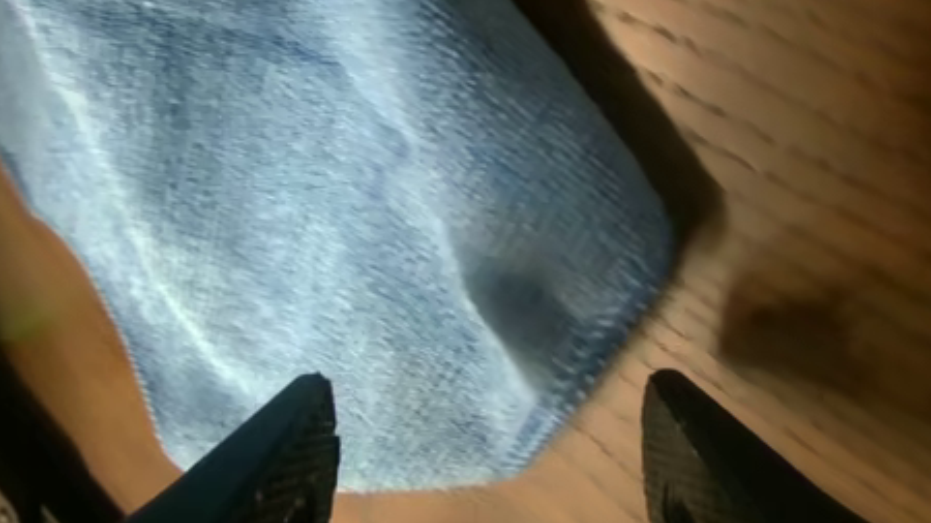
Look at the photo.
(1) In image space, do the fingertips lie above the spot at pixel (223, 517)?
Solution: Yes
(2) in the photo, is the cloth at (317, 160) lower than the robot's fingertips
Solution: No
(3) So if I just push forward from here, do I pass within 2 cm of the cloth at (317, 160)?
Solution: No
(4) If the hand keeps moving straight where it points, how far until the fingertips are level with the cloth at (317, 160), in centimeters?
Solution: 4.7
